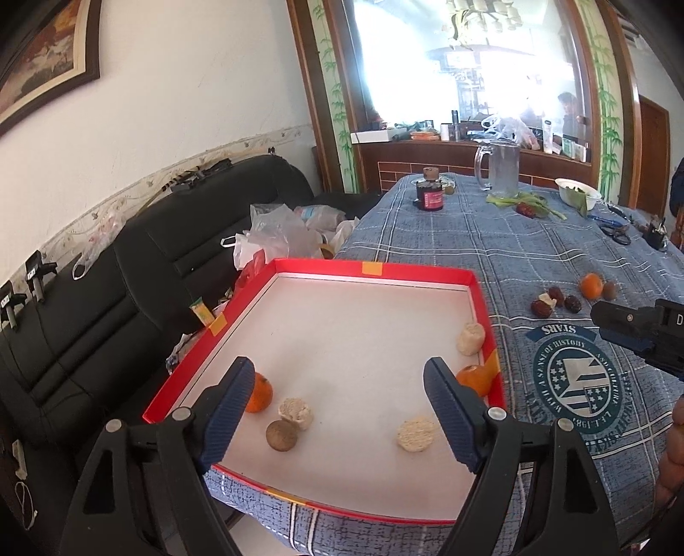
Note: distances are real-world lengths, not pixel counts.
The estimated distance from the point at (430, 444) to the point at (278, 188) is 127.5 cm.
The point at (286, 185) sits 124.5 cm from the camera.
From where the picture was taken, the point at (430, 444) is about 15.5 cm away.
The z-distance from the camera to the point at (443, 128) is 97.2 cm.
